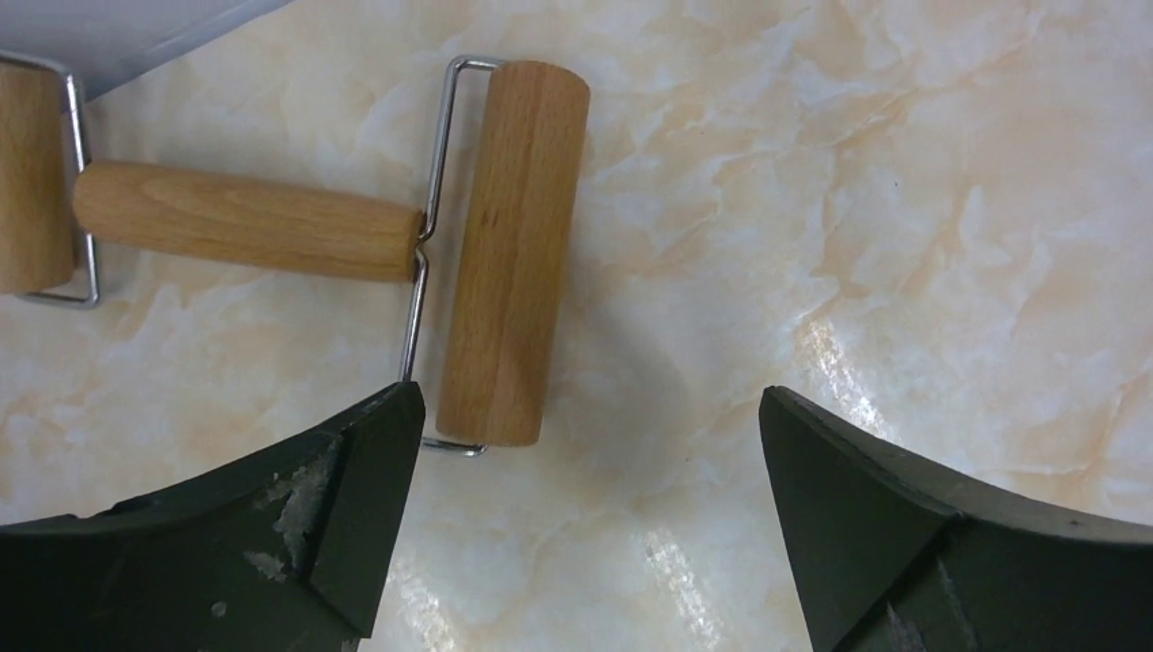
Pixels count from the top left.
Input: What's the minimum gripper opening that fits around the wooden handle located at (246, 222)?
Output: 2.4 centimeters
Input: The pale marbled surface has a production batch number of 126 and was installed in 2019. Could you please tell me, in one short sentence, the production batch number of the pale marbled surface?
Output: The production batch number of the surface is 126.
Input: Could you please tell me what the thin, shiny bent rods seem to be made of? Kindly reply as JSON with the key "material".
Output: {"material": "metal"}
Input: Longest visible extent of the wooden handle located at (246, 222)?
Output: 9.2 centimeters
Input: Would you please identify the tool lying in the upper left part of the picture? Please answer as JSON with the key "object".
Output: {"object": "double-ended hand roller"}
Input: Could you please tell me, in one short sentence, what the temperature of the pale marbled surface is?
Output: I'm sorry, but I can't tell the surface's temperature from the photo.
